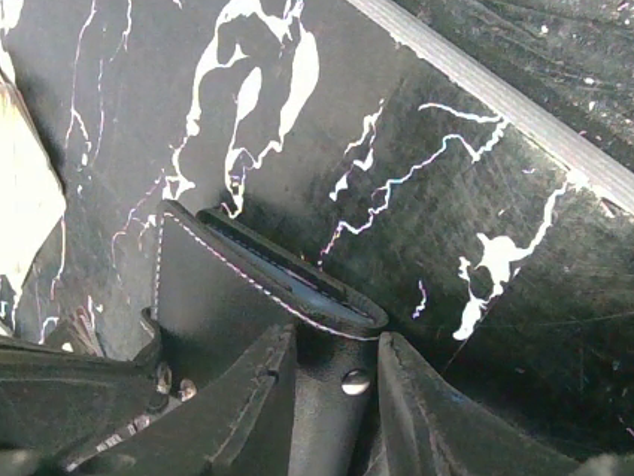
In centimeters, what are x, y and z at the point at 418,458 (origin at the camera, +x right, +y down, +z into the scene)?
(1.3, 2.8, 8.1)

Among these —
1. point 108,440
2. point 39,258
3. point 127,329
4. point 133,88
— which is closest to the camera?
point 108,440

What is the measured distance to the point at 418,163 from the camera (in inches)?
5.33

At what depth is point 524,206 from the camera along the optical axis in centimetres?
12.0

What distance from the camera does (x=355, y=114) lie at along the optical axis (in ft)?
0.474

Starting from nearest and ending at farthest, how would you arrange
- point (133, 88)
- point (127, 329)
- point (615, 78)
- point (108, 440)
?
point (615, 78) → point (108, 440) → point (133, 88) → point (127, 329)

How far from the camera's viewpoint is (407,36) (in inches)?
5.34

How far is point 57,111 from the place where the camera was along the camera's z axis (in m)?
0.244

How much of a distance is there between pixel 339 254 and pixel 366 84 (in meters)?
0.041

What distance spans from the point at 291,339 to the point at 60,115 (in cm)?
15.5

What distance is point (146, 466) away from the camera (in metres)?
0.071

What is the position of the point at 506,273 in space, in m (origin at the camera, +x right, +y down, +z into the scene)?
(0.038, 0.007, 0.126)

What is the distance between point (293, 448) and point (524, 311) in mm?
71

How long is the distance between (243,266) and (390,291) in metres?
0.038

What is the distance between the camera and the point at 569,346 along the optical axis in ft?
0.391

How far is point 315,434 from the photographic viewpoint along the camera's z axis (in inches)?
6.17

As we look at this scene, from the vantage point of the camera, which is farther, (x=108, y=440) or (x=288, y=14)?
(x=108, y=440)

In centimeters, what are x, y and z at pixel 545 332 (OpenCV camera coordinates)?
(4.4, 1.8, 12.2)

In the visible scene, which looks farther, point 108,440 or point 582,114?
point 108,440

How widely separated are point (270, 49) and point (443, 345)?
8.2cm

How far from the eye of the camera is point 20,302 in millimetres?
314

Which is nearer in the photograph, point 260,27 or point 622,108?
point 622,108
